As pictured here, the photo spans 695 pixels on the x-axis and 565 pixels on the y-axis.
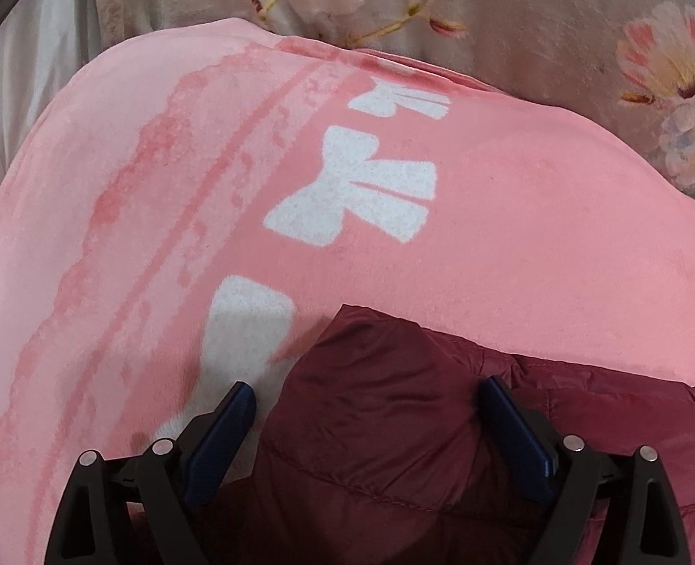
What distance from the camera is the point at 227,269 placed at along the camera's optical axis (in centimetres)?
14.8

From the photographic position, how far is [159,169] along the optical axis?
0.170 metres

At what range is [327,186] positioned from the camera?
0.187 m

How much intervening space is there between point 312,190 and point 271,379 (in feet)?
0.392

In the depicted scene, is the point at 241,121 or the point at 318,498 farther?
the point at 241,121

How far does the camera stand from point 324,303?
141mm

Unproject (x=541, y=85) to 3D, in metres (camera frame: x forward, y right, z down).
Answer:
(0.263, 0.236, -0.251)

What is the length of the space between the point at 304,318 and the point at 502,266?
11.7 cm

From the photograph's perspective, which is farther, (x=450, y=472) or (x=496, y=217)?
(x=496, y=217)

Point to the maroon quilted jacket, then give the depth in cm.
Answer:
[375,420], 9.3 cm

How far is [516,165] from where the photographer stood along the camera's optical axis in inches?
8.31

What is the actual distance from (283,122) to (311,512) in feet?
0.790

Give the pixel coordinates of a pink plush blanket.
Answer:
[513, 233]

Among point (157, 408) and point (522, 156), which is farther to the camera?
point (522, 156)

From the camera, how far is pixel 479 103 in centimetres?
27.0

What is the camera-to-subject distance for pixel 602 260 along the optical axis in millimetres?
166

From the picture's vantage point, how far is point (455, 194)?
0.193 m

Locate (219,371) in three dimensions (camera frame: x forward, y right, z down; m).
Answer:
(0.116, -0.054, 0.037)

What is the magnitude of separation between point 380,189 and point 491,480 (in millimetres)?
172
